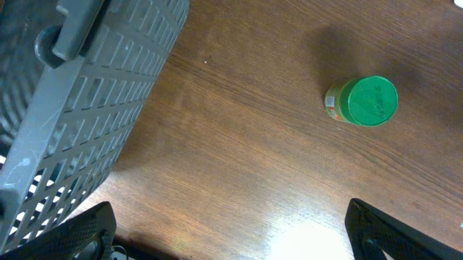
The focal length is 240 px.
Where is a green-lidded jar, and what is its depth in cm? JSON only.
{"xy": [362, 100], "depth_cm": 30.4}
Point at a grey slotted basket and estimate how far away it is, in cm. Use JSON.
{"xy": [92, 92], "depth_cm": 18.3}
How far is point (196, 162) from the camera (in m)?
0.403
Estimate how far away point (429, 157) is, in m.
0.393
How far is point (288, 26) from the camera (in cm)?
37.5
